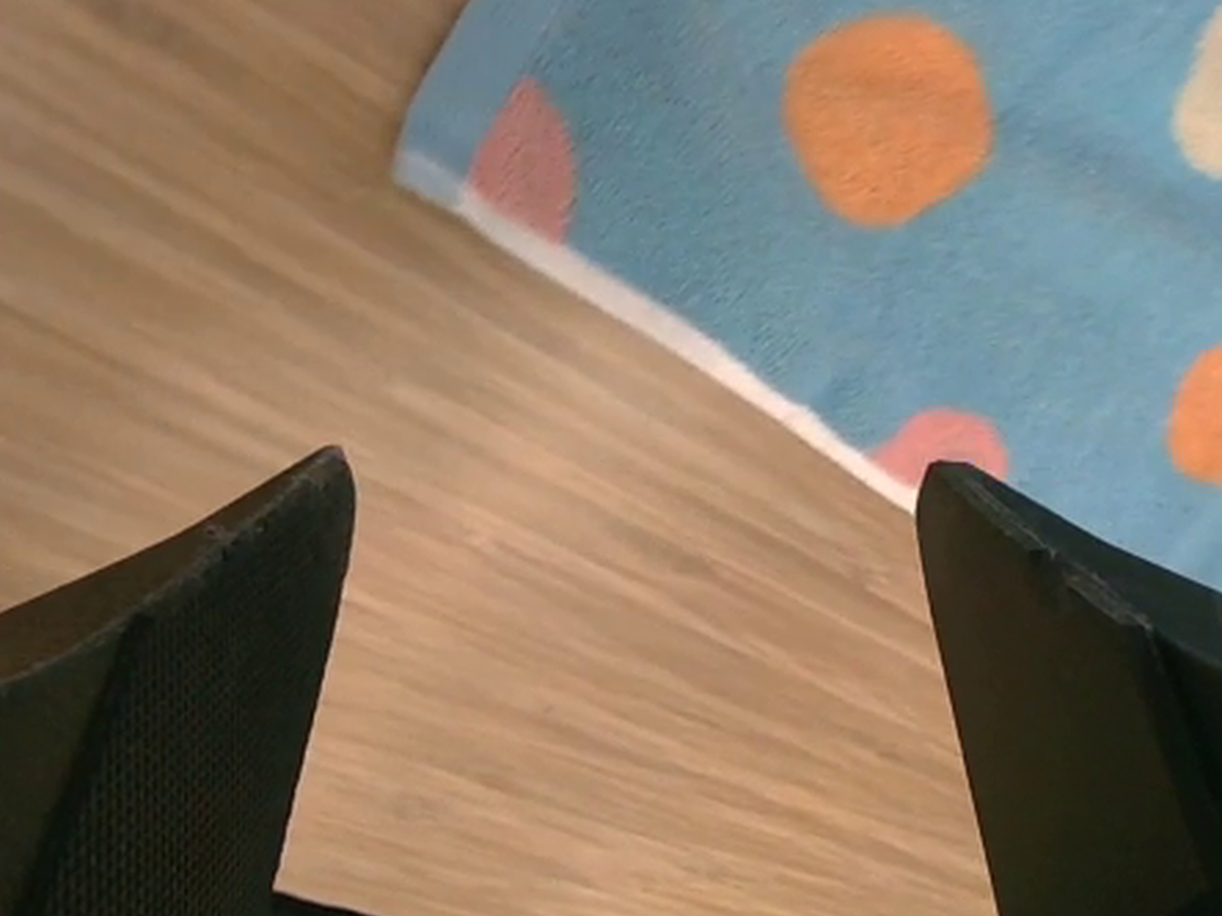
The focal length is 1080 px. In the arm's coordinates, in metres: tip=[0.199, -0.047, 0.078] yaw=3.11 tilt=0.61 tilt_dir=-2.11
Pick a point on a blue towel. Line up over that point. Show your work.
Blue towel: at (1030, 75)
Going straight down, the gripper lands at: (531, 331)
Offset right in the image: about 0.109 m
Offset up in the image: about 0.046 m
Image right, in the arm's axes = (cos(yaw), sin(yaw)) = (cos(3.11), sin(3.11)) = (-1.000, 0.032)
Image up, in the arm's axes = (-sin(yaw), cos(yaw)) = (-0.032, -1.000)
Move = offset right * image right + offset up * image up = 0.109 * (-1.000, 0.032) + 0.046 * (-0.032, -1.000) = (-0.110, -0.043) m
Goal = tip + move = (0.199, -0.047) + (-0.110, -0.043) = (0.089, -0.090) m
Length of the move = sqrt((-0.110)^2 + (-0.043)^2) = 0.118 m
Already lined up (within 0.02 m)? 0.118 >= 0.02, so no
